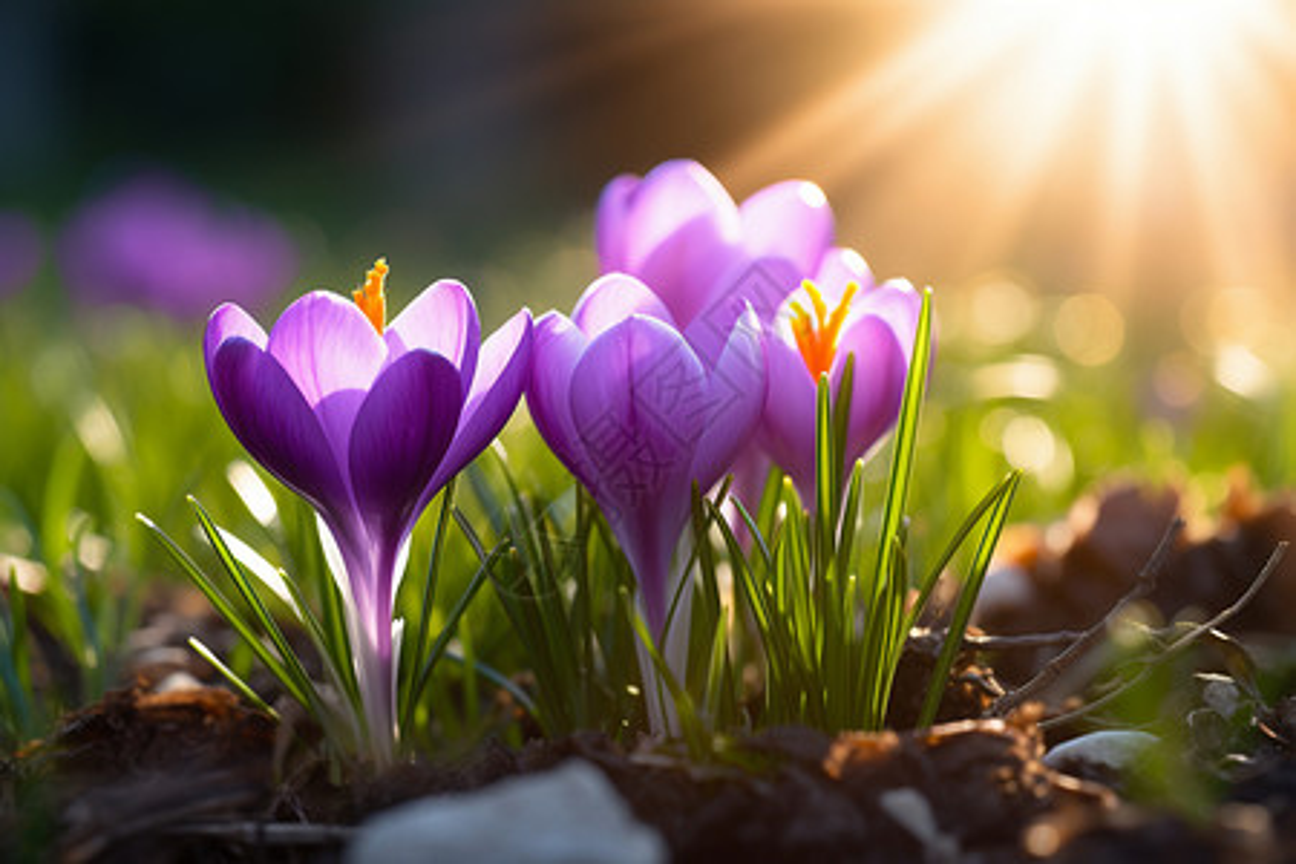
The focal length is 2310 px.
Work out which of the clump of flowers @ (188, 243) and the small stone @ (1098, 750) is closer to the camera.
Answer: the small stone
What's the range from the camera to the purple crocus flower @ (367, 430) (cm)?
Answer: 44.0 cm
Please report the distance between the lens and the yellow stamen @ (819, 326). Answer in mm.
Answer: 463 mm
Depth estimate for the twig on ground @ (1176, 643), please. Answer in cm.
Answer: 47.0 cm
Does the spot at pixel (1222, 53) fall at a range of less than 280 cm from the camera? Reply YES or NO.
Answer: YES
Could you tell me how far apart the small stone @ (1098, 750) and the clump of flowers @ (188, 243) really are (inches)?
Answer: 34.1 in
